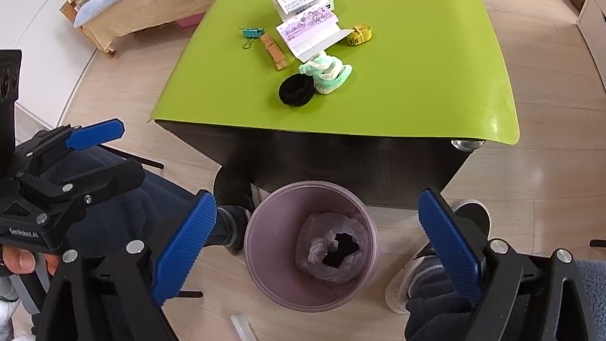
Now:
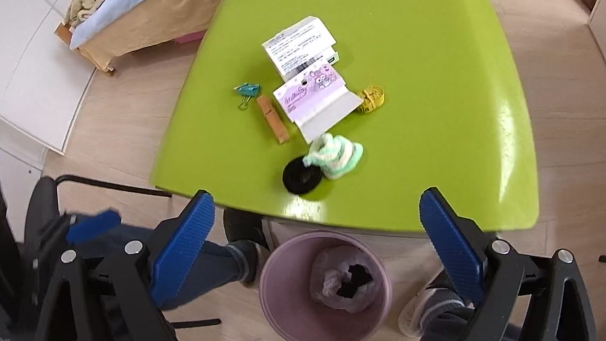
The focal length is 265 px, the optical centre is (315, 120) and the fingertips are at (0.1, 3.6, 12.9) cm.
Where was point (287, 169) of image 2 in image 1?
[283, 84]
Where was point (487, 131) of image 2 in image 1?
[465, 65]
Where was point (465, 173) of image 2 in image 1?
[445, 93]
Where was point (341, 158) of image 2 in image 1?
[332, 70]
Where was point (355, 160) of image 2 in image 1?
[345, 76]
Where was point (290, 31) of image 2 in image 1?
out of view
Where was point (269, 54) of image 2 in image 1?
out of view
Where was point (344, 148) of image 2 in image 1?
[335, 64]
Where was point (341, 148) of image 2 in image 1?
[332, 62]
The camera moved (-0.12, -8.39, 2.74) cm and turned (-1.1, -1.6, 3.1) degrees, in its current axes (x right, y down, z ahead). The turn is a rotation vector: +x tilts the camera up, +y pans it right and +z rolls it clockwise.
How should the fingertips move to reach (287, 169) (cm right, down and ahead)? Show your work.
Match in image 1: (283, 84)
Lens distortion: small
With the camera's turn undone = (283, 84) rotated by (1.1, 1.6, -3.1) degrees = (288, 81)
Shift in y = 81 - 169 = -88 px
Pixels from centre = 81 - 120 = -39 px
Depth = (focal length * move down - pixels from centre * move ahead) / shift = (265 * (-8.39) - (-39) * 2.74) / (-88) = (-2223.35 - (-106.86)) / (-88) = -2116.49 / (-88) = 24.1 cm
Right of the camera = (x - centre x) * depth / focal length = (287 - 315) * 24.1 / 265 = -2.5 cm
Down from the camera = (y - centre y) * depth / focal length = (169 - 120) * 24.1 / 265 = 4.5 cm
Offset = (right, down, depth) - fingertips = (-2.5, 4.5, 24.1) - (0.1, 3.6, 12.9) = (-2.6, 0.9, 11.2) cm
Would closing now pinch that exact spot? no
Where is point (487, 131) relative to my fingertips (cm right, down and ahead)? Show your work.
Match in image 1: (465, 65)
Lens distortion: too large to triangulate
Depth by eye ≈ 20.6 cm
Right of the camera ≈ 15.9 cm
Down from the camera ≈ 1.0 cm
Offset = (right, down, depth) - fingertips = (15.9, 1.0, 20.6) - (0.1, 3.6, 12.9) = (15.8, -2.6, 7.7) cm
Would closing now pinch that exact spot? no
